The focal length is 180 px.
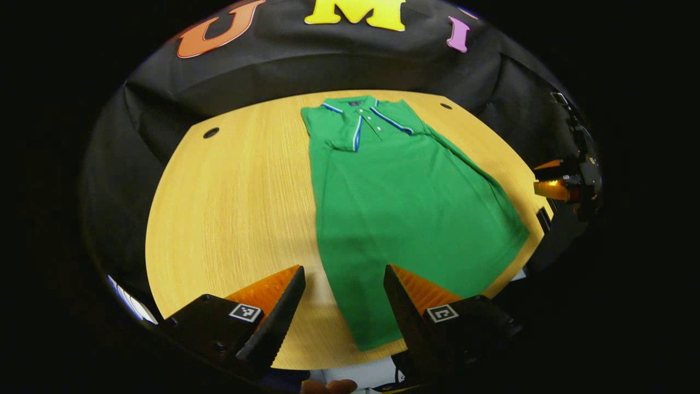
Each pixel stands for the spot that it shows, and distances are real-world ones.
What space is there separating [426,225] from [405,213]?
0.04m

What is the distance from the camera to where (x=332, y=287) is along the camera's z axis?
6.84 inches

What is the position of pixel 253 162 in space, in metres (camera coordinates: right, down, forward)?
(-0.174, -0.080, 0.283)

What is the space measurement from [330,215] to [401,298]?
0.496 feet

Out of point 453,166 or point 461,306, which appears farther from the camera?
point 453,166

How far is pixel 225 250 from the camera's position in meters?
0.19

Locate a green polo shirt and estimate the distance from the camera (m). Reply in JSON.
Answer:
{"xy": [404, 208], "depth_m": 0.237}

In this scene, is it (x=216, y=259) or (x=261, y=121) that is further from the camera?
(x=261, y=121)

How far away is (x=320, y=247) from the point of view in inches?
7.91

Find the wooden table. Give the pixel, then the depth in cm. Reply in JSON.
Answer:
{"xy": [229, 208], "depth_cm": 22.4}

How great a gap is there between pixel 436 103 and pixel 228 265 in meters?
0.82

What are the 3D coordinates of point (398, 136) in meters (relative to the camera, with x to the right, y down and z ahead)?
(0.108, -0.155, 0.340)

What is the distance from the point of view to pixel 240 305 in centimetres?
6.6

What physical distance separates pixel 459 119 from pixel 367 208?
547 millimetres

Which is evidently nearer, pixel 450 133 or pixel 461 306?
pixel 461 306

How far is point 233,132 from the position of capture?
357mm

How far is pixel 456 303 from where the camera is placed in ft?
0.22

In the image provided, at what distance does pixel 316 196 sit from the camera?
24.3 cm

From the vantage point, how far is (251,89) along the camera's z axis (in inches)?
15.69
